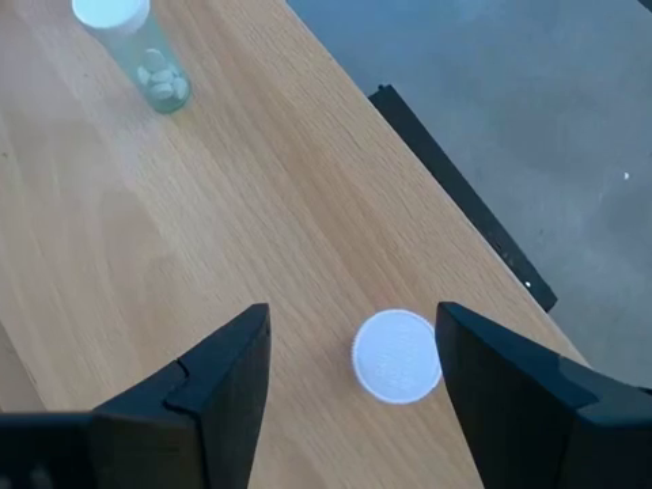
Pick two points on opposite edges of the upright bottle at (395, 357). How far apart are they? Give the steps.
Physical size ~ 2.6 cm
Endpoints: (386, 310), (404, 404)
Size in the image = sqrt((404 - 386)**2 + (404 - 310)**2) = 96 px
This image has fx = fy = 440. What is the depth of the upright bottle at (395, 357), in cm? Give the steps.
Depth = focal length * physical size / size in the image = 440 * 2.6 / 96 = 11.9 cm
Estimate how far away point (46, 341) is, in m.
0.191
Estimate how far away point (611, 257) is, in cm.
114.2
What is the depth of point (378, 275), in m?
0.195
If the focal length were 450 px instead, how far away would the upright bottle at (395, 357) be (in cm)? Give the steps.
Depth = focal length * physical size / size in the image = 450 * 2.6 / 96 = 12.2 cm
